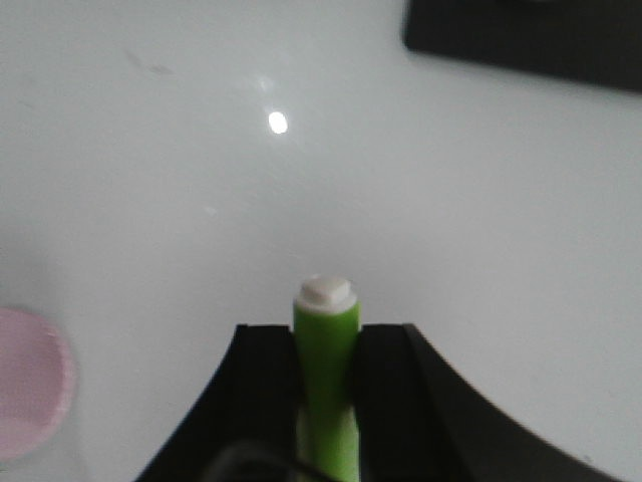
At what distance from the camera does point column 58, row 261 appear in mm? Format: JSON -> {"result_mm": 306}
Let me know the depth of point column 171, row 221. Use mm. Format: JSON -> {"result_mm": 309}
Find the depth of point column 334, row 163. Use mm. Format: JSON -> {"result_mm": 313}
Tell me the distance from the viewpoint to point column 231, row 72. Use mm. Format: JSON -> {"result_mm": 335}
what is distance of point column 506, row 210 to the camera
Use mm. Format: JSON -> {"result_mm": 298}
